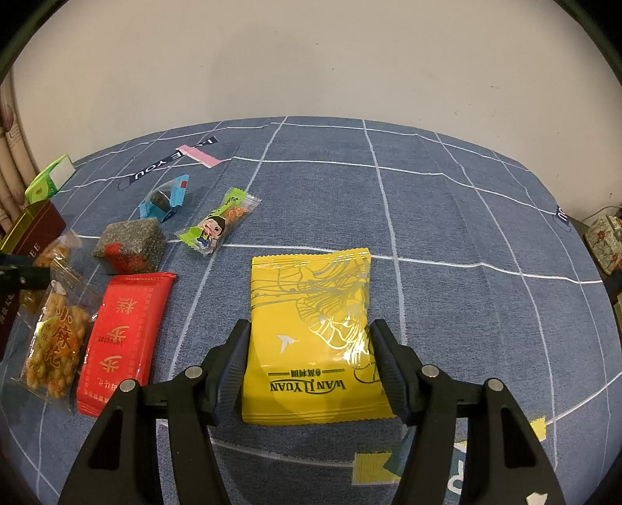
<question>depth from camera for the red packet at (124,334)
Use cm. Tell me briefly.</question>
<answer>It's roughly 10.5 cm from the lens.</answer>
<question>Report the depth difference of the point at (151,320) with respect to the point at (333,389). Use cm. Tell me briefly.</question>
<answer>The gap is 2.2 cm.</answer>
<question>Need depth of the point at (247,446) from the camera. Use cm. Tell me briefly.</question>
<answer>The depth is 8.6 cm.</answer>
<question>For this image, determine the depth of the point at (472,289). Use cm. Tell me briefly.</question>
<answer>About 13.9 cm from the camera.</answer>
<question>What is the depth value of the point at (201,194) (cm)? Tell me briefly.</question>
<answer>It's 20.6 cm away.</answer>
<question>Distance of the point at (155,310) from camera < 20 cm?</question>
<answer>Yep.</answer>
